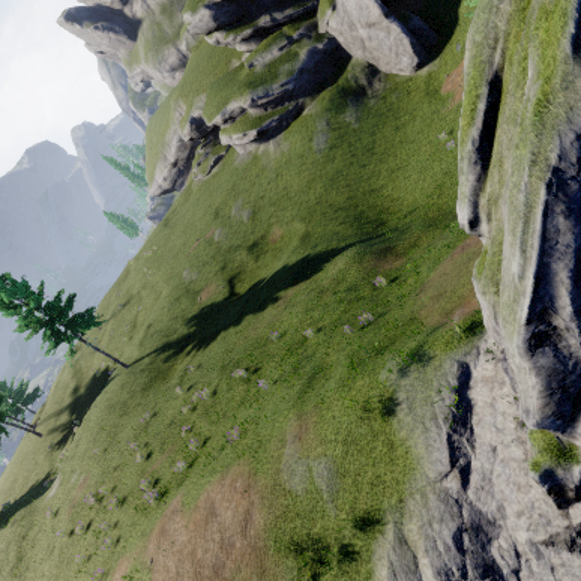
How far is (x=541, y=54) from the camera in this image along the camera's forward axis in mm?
7715

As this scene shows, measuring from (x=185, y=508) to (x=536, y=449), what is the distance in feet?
50.3

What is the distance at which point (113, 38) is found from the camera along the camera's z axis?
228 feet

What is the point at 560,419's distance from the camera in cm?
1028

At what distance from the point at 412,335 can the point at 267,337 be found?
42.4ft

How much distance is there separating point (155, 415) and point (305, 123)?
26.8 meters

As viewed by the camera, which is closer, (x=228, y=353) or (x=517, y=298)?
(x=517, y=298)

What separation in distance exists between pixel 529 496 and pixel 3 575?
117 ft

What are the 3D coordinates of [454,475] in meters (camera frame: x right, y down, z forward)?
(4.27, 4.75, 13.92)

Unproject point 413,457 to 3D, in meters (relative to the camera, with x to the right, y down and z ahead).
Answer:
(3.47, 4.64, 14.92)

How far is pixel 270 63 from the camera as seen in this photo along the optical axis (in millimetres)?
43062

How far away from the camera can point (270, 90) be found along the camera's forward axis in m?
42.5

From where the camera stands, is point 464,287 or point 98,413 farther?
point 98,413

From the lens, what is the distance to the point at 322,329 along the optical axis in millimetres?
25299

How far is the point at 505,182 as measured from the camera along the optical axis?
942cm

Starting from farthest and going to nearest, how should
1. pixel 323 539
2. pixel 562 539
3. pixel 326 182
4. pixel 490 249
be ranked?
pixel 326 182, pixel 323 539, pixel 562 539, pixel 490 249

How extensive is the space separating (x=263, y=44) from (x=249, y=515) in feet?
133

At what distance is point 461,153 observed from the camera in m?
9.88

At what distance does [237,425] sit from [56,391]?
128 ft

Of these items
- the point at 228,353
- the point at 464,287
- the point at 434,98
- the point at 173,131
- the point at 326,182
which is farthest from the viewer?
the point at 173,131

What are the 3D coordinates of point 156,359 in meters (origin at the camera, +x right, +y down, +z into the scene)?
(-10.54, 5.18, 38.03)

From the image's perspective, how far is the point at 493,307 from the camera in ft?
34.0

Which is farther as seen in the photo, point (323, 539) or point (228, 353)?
point (228, 353)
